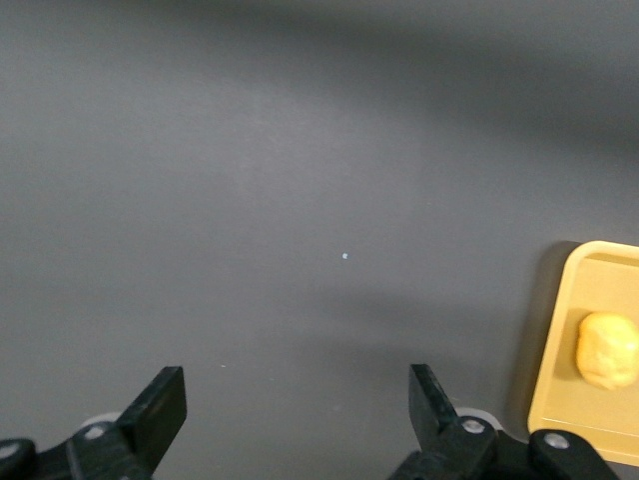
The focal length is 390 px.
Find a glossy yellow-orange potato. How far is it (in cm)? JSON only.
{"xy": [609, 335], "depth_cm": 43.9}
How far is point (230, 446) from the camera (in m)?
0.528
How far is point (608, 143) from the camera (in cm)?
46.4
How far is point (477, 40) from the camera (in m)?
0.460
